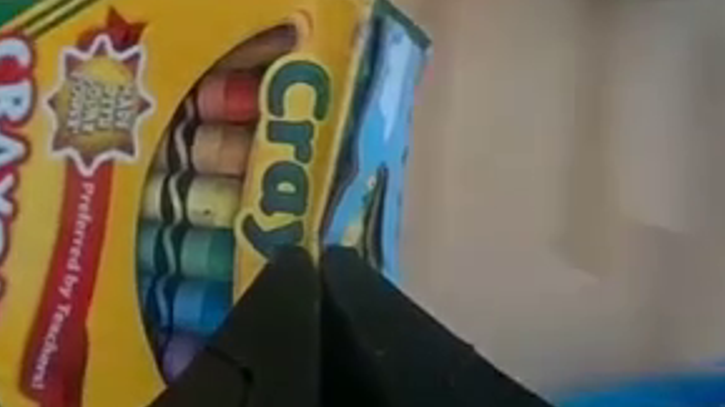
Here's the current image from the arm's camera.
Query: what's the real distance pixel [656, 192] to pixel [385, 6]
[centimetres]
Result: Approximately 26.5 cm
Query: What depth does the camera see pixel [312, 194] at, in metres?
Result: Approximately 0.104 m
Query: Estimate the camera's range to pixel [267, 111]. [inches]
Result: Approximately 4.3 in
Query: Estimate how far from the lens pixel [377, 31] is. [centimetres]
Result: Approximately 11.1 cm
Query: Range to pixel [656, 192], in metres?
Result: Approximately 0.349 m
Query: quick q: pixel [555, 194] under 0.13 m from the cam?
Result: Nope
